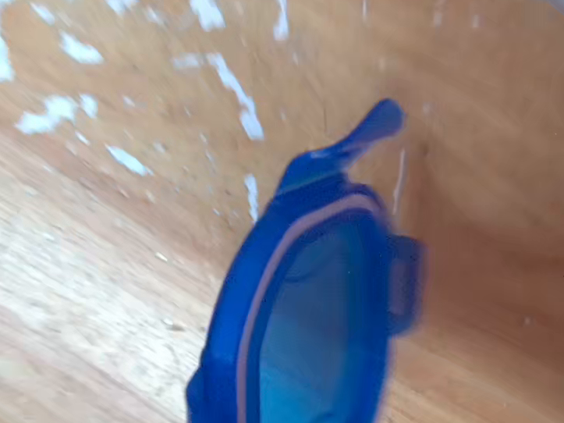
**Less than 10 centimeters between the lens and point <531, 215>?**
no

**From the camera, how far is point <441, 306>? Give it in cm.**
20 centimeters

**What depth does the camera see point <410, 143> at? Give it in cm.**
19 centimeters

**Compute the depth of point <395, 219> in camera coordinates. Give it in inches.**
8 inches

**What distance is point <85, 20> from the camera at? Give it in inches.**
7 inches

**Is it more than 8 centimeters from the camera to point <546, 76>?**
yes

